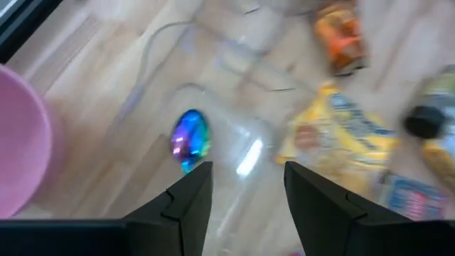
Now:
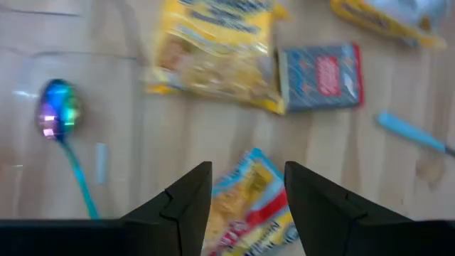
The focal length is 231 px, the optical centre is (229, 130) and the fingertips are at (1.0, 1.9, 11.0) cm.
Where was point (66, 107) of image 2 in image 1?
[197, 135]
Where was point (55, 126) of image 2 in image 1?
[183, 146]
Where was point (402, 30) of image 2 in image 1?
out of view
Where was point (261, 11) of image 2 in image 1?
[383, 136]
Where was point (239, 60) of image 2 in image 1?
[355, 165]
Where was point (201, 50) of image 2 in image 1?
[330, 147]
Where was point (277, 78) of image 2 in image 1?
[378, 194]
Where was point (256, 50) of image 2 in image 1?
[371, 163]
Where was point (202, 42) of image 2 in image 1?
[333, 141]
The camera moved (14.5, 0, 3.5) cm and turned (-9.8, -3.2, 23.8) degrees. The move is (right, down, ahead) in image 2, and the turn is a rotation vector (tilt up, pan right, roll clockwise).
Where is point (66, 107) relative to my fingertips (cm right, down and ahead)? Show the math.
Same point in image 1: (197, 135)
Lens distortion: small
Without the rotation = (197, 135) rotated by (9.8, 3.2, -23.8) degrees = (206, 106)
Parallax in x = 206 - 66 = 140 px
Pixels from centre = 206 - 229 = -23 px
Depth = (focal length * move right - pixels from centre * move ahead) / parallax = (231 * 14.5 - (-23) * 3.5) / 140 = (3349.5 - (-80.5)) / 140 = 3430 / 140 = 24.5 cm
Right of the camera ≈ -17.5 cm
Down from the camera ≈ -2.5 cm
From the fingertips = (right, down, depth) - fingertips = (-17.5, -2.5, 24.5) - (1.0, 1.9, 11.0) = (-18.5, -4.4, 13.5) cm
If I closed now, would that point be between the fingertips? no
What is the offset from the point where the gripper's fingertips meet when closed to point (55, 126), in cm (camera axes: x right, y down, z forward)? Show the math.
Same point in image 1: (183, 146)
Lens distortion: small
Without the rotation = (183, 146) rotated by (9.8, 3.2, -23.8) degrees = (198, 122)
Parallax in x = 198 - 55 = 143 px
Pixels from centre = 198 - 229 = -31 px
Depth = (focal length * move right - pixels from centre * move ahead) / parallax = (231 * 14.5 - (-31) * 3.5) / 143 = (3349.5 - (-108.5)) / 143 = 3458 / 143 = 24.2 cm
Right of the camera ≈ -18.4 cm
Down from the camera ≈ -0.3 cm
From the fingertips = (right, down, depth) - fingertips = (-18.4, -0.3, 24.2) - (1.0, 1.9, 11.0) = (-19.4, -2.2, 13.2) cm
If I closed now, would that point be between the fingertips? no
